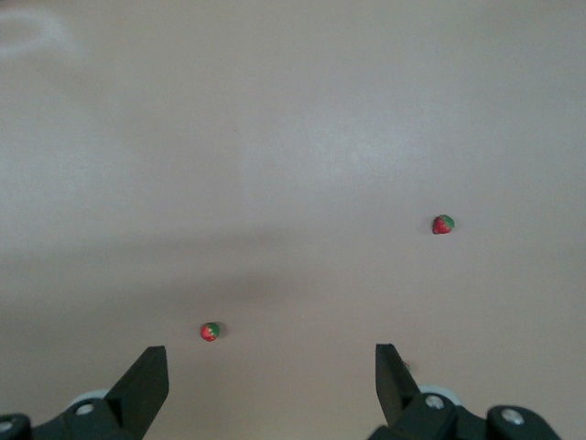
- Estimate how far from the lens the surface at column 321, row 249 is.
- The image puts the surface at column 321, row 249 at a depth of 0.644 meters.
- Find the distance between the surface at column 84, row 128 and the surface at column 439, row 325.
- The direct distance between the surface at column 84, row 128 and the surface at column 439, row 325 works out to 0.738 meters.
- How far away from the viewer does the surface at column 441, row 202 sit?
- Seen from the camera, the surface at column 441, row 202 lies at a depth of 0.631 meters.
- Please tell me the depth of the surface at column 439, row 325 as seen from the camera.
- Relative to the camera, the surface at column 439, row 325 sits at a depth of 0.659 meters.
